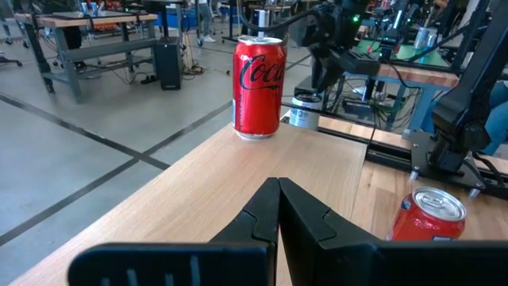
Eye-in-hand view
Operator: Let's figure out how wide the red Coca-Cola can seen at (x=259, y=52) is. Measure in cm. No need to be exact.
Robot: 5
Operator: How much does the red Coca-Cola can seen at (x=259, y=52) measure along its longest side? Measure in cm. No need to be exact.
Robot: 11
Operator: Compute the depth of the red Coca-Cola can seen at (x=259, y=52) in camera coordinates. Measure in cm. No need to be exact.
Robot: 26
